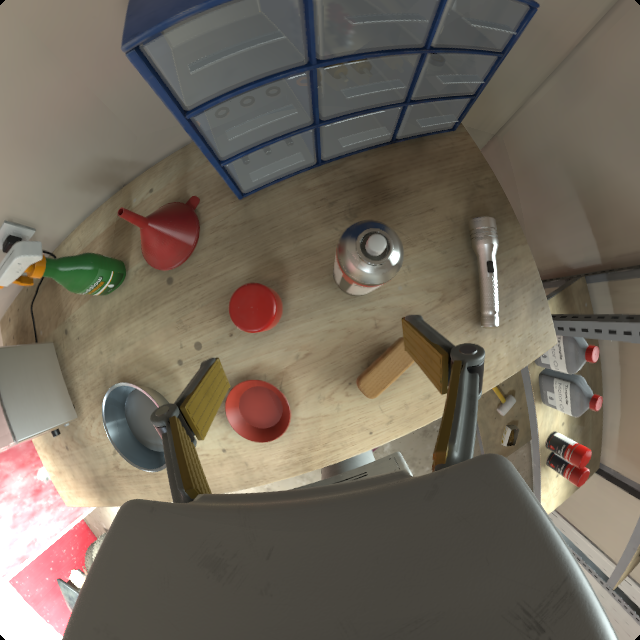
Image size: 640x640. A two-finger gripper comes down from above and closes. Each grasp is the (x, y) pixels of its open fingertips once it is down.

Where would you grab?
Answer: [[134, 232], [144, 208]]

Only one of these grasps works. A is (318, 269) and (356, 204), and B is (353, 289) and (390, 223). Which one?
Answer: B

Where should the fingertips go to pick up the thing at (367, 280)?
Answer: [[344, 289], [389, 217]]

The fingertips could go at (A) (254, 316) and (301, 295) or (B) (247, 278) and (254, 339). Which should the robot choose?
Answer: B

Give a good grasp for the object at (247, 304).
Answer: [[255, 338], [262, 277]]

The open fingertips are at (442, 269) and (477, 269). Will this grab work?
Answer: No

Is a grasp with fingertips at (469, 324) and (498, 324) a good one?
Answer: No

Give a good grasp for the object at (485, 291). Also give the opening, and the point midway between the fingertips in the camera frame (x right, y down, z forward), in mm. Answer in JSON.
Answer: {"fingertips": [[465, 259], [497, 258]], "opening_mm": 61, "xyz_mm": [245, -92, 352]}

